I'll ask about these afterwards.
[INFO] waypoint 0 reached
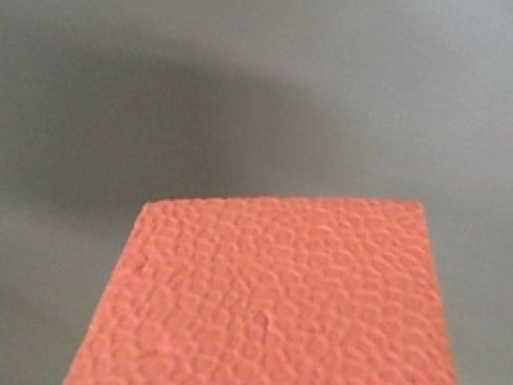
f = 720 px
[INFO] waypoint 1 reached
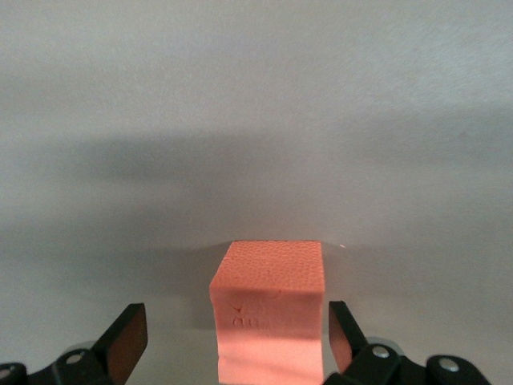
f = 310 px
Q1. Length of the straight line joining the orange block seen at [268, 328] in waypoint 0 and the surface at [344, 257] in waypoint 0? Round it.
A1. That's roughly 2 centimeters.

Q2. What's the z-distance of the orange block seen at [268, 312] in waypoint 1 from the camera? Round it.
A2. That's 15 centimeters.

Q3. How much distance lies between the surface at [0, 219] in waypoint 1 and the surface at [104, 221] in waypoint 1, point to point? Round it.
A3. Approximately 9 centimeters.

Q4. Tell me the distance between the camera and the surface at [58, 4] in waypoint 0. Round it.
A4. 25 centimeters.

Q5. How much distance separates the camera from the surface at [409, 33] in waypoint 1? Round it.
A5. Close to 17 centimeters.

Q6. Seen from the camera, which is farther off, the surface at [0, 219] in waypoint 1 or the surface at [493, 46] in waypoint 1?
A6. That's the surface at [0, 219] in waypoint 1.

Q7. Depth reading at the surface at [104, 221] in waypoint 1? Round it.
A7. 23 centimeters or so.

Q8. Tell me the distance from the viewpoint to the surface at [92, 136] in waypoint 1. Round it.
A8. Maybe 21 centimeters.

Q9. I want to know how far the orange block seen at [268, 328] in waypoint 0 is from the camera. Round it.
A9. Depth: 12 centimeters.

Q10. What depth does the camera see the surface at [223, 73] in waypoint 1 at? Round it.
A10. I'd estimate 19 centimeters.

